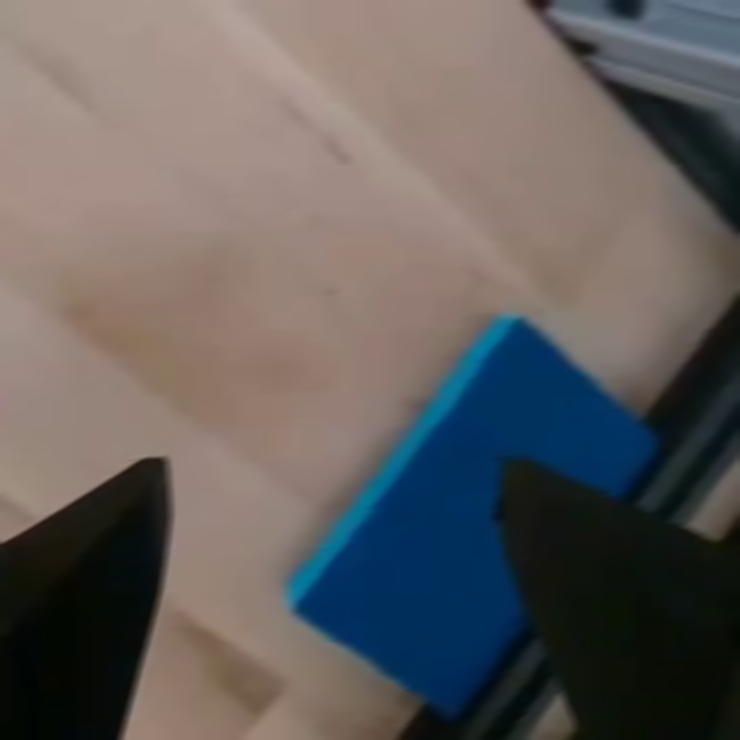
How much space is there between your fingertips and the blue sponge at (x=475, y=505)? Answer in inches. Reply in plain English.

Around 4.0 inches to the blue sponge at (x=475, y=505).

